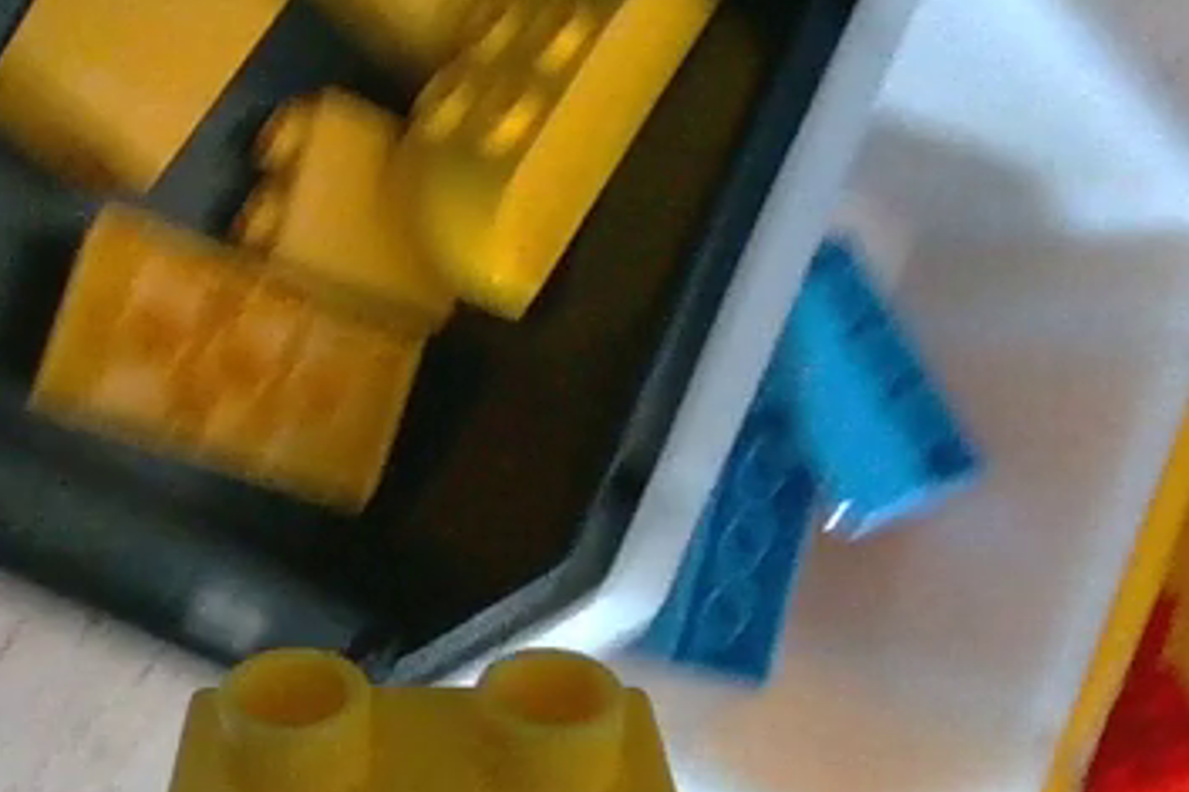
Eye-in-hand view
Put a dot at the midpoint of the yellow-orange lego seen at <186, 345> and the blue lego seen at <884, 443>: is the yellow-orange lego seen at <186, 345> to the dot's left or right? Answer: Left.
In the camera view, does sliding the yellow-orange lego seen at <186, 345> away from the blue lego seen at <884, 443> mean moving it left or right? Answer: Left.
